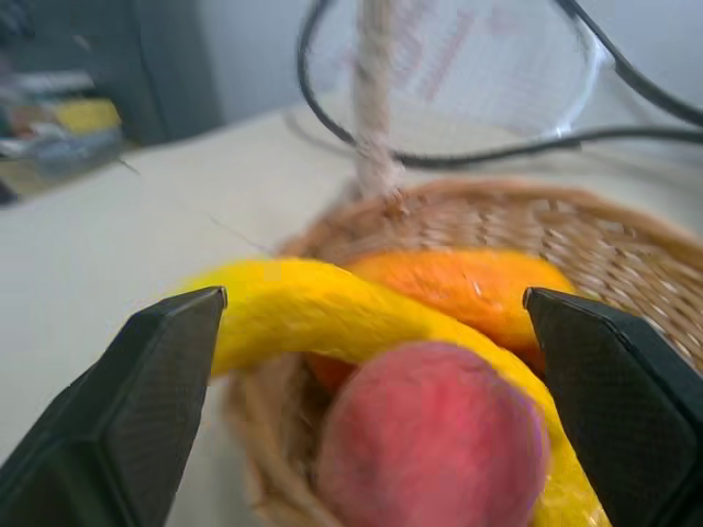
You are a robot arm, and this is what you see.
* **greater camera distance (the surface at 189,373, the surface at 609,230):** The surface at 609,230
* **camera-to-surface at 644,378 distance:** 6 centimeters
* **camera-to-surface at 458,371 distance:** 12 centimeters
* **the surface at 408,379 depth:** 12 centimeters
* **range to the surface at 579,221:** 24 centimeters
* **depth at the surface at 412,265:** 21 centimeters
